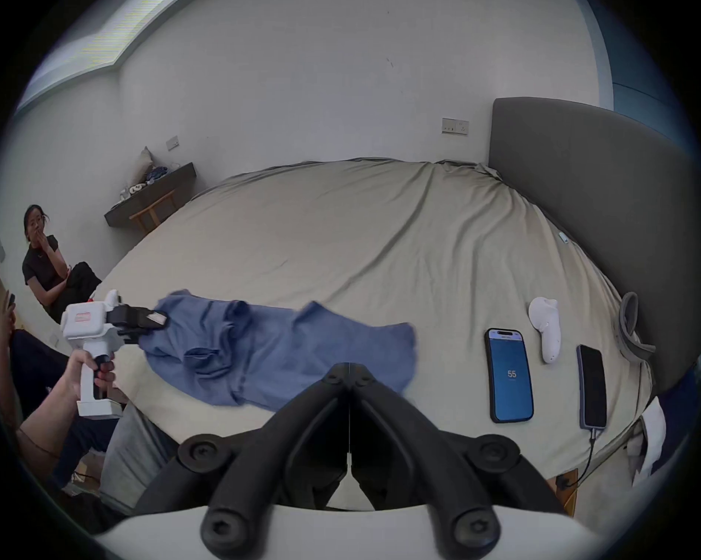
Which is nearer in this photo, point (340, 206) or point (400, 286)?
point (400, 286)

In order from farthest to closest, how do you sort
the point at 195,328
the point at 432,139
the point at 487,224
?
the point at 432,139 → the point at 487,224 → the point at 195,328

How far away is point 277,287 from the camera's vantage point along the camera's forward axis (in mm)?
407

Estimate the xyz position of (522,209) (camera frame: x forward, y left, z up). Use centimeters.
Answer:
(61.5, -67.5, 27.8)

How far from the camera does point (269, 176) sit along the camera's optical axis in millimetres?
1134

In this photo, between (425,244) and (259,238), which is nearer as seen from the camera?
(425,244)

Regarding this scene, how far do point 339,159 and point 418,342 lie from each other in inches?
51.89

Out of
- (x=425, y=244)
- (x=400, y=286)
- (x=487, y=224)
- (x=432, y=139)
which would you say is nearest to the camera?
(x=400, y=286)

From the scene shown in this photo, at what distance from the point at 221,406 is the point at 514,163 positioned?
140.6cm

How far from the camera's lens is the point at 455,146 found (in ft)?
3.486

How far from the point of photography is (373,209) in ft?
2.065

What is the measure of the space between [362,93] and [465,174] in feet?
2.526

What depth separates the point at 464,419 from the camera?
0.666 feet

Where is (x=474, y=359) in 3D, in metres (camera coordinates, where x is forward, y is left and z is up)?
(0.262, -0.183, -0.117)

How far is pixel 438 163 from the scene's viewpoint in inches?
44.12

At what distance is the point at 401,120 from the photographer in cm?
101.8

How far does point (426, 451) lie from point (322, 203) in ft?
2.447

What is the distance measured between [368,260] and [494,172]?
1109 millimetres

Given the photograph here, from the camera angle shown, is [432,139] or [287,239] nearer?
[287,239]

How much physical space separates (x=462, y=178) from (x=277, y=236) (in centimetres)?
92.1

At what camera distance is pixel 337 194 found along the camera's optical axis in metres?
0.755

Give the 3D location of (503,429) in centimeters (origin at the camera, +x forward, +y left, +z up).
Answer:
(17.8, -19.9, -19.4)

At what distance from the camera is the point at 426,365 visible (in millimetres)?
268
